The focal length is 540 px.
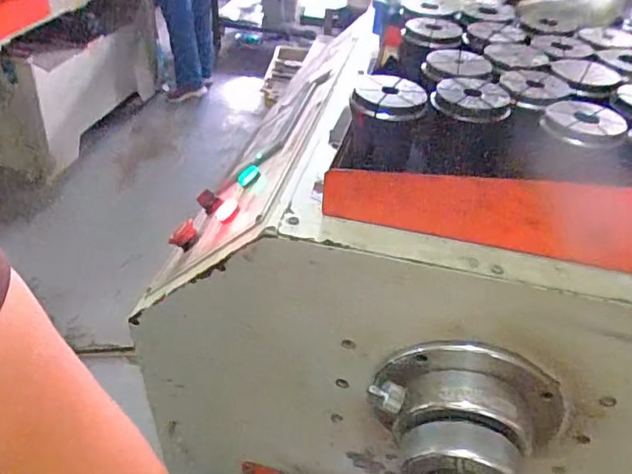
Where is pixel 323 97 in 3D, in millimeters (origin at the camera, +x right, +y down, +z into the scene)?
(9, -187, 724)

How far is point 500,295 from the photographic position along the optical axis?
0.47m

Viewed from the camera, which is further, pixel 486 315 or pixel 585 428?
pixel 585 428

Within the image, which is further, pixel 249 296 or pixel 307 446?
pixel 307 446

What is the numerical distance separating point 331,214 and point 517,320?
19.6cm

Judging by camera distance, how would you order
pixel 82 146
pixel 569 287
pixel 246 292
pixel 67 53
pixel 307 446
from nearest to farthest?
pixel 569 287, pixel 246 292, pixel 307 446, pixel 67 53, pixel 82 146

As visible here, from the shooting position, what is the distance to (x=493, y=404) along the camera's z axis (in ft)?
1.64

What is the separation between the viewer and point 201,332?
61.8 centimetres

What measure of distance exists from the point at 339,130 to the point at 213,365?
318mm

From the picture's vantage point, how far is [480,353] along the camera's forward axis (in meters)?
0.52

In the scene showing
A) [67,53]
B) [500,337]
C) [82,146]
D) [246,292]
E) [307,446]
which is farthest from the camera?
[82,146]

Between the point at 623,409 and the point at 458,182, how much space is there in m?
0.28

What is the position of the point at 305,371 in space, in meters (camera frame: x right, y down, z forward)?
(-0.012, 0.153, 0.616)

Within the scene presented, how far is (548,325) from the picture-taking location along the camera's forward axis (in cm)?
48.2

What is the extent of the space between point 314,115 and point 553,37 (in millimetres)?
303

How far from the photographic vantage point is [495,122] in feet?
1.64

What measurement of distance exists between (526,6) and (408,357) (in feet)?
1.78

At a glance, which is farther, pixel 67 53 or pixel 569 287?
pixel 67 53

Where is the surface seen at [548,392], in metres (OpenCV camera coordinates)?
(0.229, 0.153, 0.528)

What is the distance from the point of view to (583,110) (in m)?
0.49

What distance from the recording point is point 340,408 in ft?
2.10

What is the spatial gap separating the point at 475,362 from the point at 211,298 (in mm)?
277

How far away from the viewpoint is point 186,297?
1.917 feet
